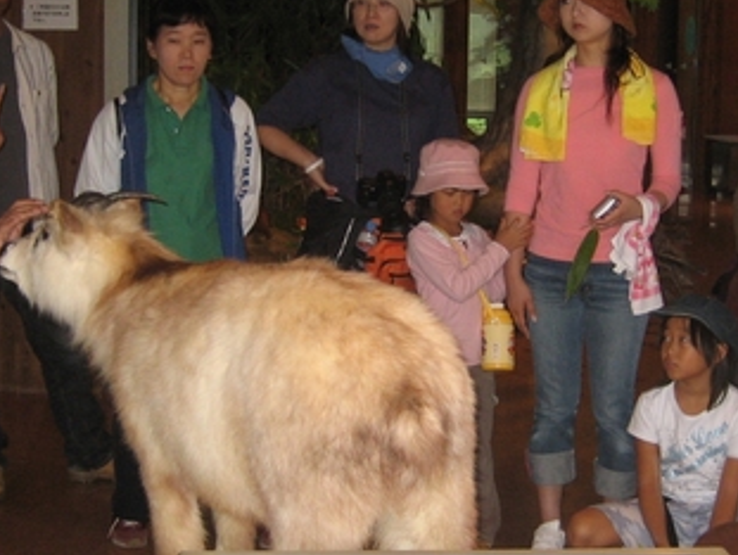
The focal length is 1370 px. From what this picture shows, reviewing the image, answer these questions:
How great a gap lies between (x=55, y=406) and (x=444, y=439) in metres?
3.39

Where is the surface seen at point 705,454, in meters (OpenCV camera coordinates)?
(1.10, 0.58, 4.41)

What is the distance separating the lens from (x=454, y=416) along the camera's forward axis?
10.0 ft

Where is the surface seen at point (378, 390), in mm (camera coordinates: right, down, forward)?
(21, 243, 2951)

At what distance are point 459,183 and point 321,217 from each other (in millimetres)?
561

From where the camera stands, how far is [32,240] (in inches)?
153

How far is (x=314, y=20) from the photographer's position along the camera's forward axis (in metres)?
10.1

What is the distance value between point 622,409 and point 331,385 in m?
2.07

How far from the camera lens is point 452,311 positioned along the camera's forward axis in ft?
15.5

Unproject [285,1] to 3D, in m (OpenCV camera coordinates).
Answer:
(-0.60, -2.01, 10.05)

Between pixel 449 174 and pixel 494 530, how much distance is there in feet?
4.37

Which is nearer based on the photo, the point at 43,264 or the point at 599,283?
the point at 43,264

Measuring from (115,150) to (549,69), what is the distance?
1550mm

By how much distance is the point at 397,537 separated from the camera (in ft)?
9.99

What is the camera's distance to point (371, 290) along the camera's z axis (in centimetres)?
317

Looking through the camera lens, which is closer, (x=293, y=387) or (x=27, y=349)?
(x=293, y=387)

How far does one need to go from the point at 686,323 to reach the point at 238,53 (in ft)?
19.7

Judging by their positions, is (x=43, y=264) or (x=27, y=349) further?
(x=27, y=349)

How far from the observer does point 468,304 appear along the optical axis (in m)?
4.77

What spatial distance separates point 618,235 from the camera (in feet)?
15.2

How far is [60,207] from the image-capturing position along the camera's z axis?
385 cm

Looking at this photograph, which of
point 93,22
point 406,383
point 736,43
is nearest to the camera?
point 406,383

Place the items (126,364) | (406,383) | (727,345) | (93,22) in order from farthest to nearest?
(93,22)
(727,345)
(126,364)
(406,383)
